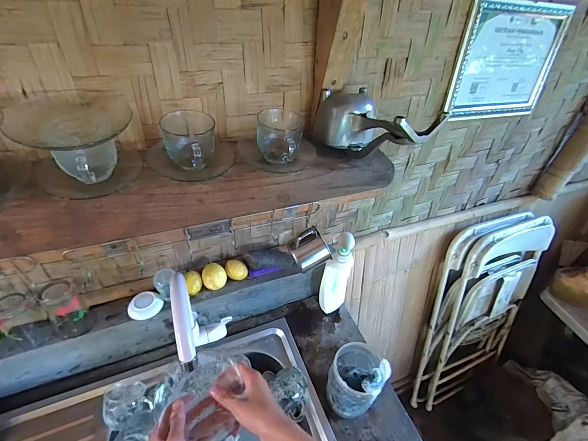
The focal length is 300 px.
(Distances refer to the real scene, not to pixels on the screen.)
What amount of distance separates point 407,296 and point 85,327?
1011 millimetres

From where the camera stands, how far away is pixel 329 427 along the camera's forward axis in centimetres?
61.1

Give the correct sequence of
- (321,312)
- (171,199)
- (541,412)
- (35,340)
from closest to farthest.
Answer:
(171,199) < (35,340) < (321,312) < (541,412)

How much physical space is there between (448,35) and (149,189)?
0.70 m

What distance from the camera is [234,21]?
19.16 inches

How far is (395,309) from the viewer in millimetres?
1134

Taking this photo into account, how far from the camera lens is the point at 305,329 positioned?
777mm

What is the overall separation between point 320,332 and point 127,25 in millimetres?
731

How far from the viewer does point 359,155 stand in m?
0.57

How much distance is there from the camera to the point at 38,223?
0.39 m

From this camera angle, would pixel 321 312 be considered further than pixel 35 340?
Yes

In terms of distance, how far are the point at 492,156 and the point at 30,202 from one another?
113.6 cm

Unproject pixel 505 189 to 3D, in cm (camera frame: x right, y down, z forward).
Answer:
(76.7, -11.4, 109.5)

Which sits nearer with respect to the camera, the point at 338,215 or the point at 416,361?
the point at 338,215

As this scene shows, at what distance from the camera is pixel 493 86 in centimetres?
77.8

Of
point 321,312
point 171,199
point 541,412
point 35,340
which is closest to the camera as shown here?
point 171,199

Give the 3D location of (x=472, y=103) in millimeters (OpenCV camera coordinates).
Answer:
(457, -300, 771)

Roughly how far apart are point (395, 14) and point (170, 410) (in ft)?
2.63

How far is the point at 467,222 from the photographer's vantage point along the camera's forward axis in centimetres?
106.2

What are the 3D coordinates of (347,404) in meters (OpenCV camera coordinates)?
(0.102, 0.351, 0.576)

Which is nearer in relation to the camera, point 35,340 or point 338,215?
point 35,340

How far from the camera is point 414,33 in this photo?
62.7cm

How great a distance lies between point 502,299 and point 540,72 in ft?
2.64
